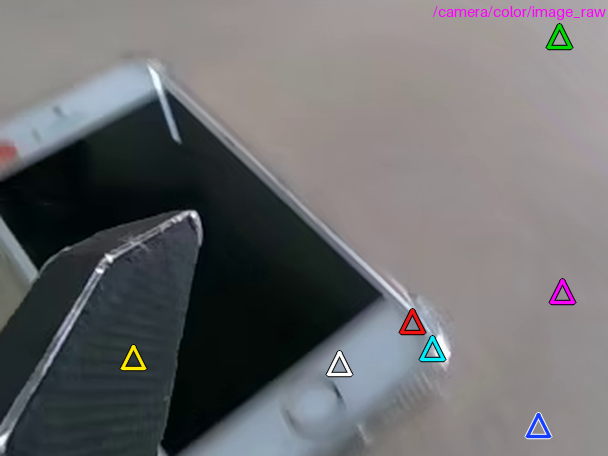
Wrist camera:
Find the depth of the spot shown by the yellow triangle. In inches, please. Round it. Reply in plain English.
The picture puts the spot shown by the yellow triangle at a depth of 3 inches.
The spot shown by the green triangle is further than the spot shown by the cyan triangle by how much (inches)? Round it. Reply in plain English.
Seen from the camera, the spot shown by the green triangle lies further off than the spot shown by the cyan triangle by about 2 inches.
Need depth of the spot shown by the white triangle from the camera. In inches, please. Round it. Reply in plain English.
The range from the camera to the spot shown by the white triangle is 6 inches.
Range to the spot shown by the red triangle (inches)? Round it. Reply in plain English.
From the viewpoint of this photo, the spot shown by the red triangle is 6 inches away.
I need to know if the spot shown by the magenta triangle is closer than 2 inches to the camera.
No
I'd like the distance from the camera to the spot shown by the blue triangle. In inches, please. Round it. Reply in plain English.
The depth of the spot shown by the blue triangle is 5 inches.
